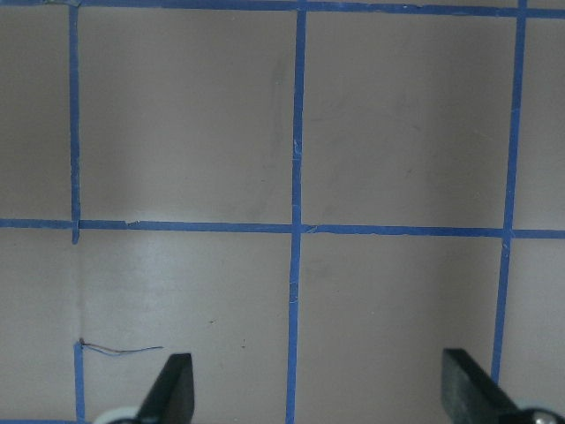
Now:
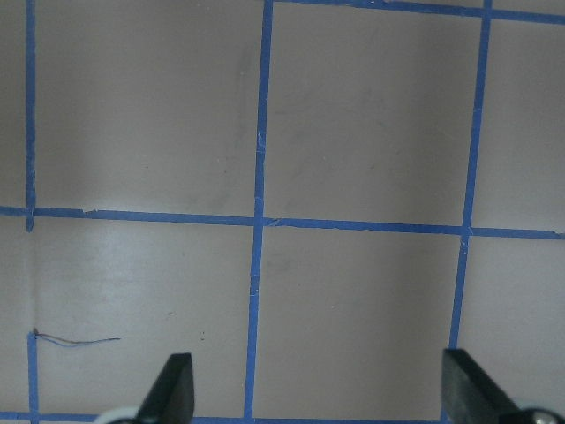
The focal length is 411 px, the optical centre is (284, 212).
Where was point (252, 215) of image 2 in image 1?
[289, 222]
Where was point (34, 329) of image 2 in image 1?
[81, 339]
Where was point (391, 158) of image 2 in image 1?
[428, 161]
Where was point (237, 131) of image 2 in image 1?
[273, 139]
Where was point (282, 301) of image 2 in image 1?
[322, 308]
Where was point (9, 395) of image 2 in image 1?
[56, 404]
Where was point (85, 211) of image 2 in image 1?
[127, 222]
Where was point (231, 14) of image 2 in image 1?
[266, 26]
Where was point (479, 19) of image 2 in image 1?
[514, 19]
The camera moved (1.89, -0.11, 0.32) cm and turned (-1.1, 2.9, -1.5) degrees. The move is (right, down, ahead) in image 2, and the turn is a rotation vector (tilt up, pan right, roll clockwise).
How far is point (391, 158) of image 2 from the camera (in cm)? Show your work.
Same point in image 1: (428, 161)
Lens distortion: small
Without the rotation = (428, 161) rotated by (1.1, -2.9, 1.5) degrees = (407, 157)
Shift in x = 407 - 391 = 16 px
Pixels from centre = 407 - 284 = 123 px
Depth = (focal length * move right - pixels from centre * move ahead) / shift = (411 * 1.89 - 123 * 0.32) / 16 = (776.79 - 39.36) / 16 = 737.43 / 16 = 46.1 cm
